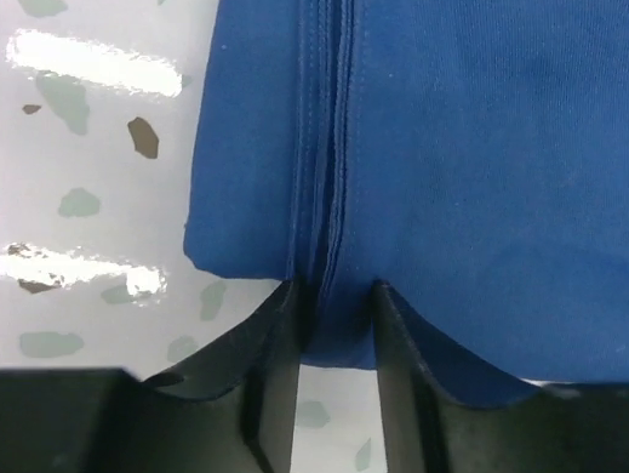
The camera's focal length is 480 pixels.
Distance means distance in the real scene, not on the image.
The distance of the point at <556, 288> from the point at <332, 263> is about 3in.
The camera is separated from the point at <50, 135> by 6in.
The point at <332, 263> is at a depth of 6in.
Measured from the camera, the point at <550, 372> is 7in away.
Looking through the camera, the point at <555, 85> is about 6in away.
